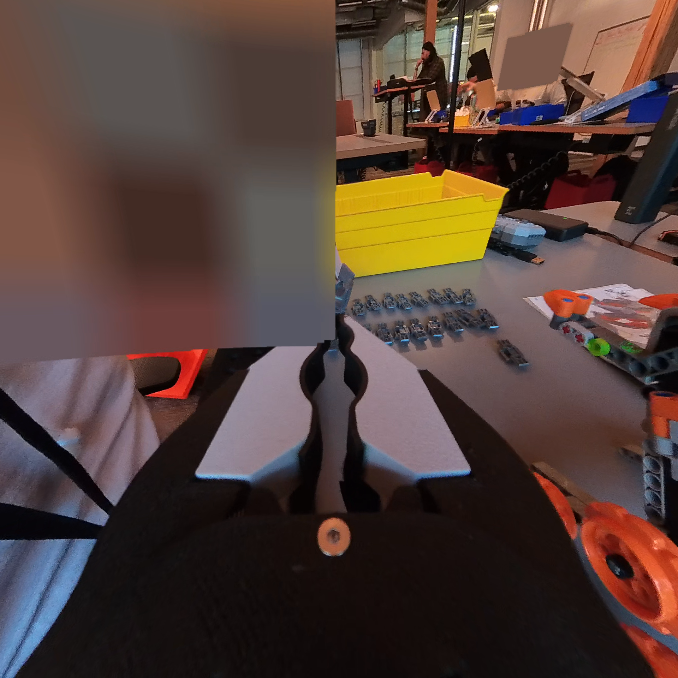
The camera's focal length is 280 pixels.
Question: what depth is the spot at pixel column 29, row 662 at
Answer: 4.1 centimetres

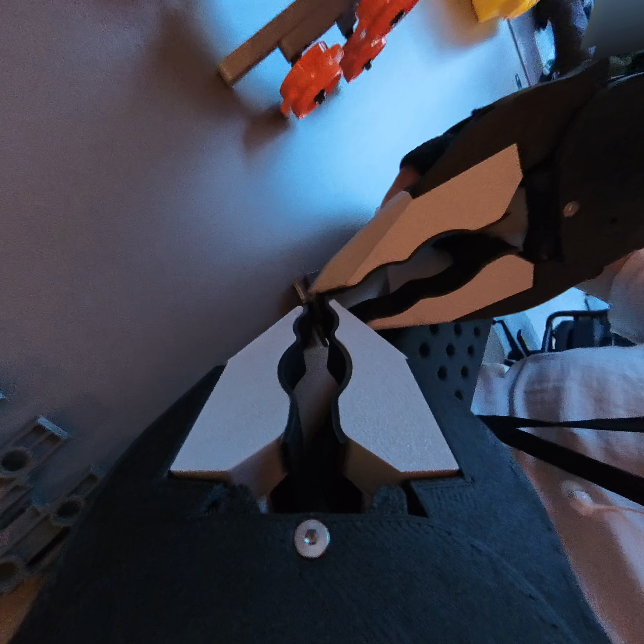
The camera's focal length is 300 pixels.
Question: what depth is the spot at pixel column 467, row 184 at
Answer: 11.8 centimetres

